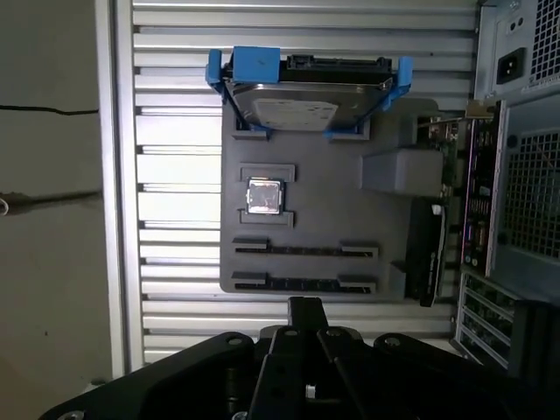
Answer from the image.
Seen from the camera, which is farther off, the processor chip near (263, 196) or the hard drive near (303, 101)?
The processor chip

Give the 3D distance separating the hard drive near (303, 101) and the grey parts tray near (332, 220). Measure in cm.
15.6 centimetres

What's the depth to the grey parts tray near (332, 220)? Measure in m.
0.355 metres

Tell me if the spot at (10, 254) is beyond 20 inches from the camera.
Yes

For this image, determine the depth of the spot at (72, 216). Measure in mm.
1149 millimetres

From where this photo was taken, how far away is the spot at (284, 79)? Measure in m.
0.199 metres

